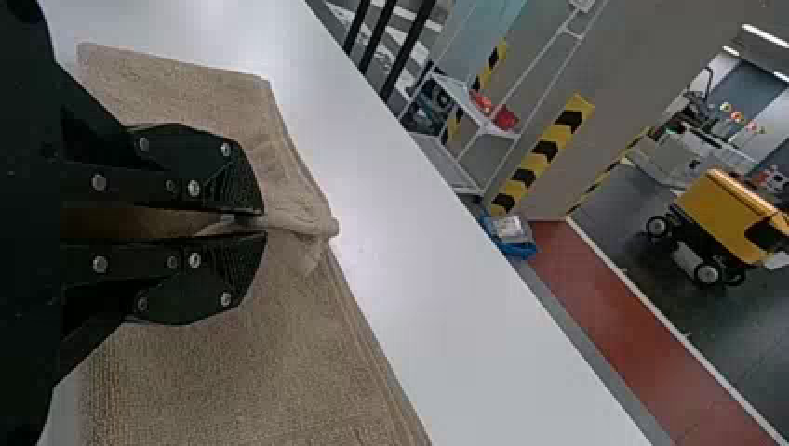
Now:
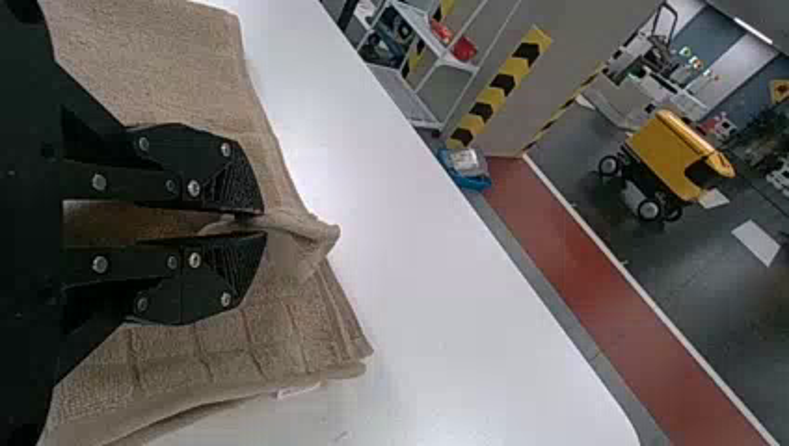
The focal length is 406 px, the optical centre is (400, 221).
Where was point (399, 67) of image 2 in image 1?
[438, 134]
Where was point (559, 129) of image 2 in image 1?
[602, 190]
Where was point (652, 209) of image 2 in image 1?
[711, 273]
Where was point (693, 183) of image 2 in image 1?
[756, 245]
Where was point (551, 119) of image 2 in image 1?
[595, 182]
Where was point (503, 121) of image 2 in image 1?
[546, 186]
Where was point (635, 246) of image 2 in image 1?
[695, 314]
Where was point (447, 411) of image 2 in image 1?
out of view
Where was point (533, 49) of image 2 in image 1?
[576, 116]
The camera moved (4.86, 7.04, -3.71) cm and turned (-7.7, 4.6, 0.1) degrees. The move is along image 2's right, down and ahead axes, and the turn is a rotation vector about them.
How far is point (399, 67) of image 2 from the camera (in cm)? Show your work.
Same point in image 1: (438, 134)
Lens distortion: small
Corrected for the turn = (438, 134) rotated by (7.7, -4.6, -0.1) degrees = (406, 75)
Parallax in y = 75 − 67 = 8 px, too small to triangulate
Estimated depth ≈ 274.7 cm
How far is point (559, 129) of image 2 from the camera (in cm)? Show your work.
Same point in image 1: (602, 190)
Lens distortion: small
Corrected for the turn = (602, 190) rotated by (7.7, -4.6, -0.1) degrees = (566, 136)
Parallax in x = 566 − 559 = 7 px, too small to triangulate
Estimated depth ≈ 410.3 cm
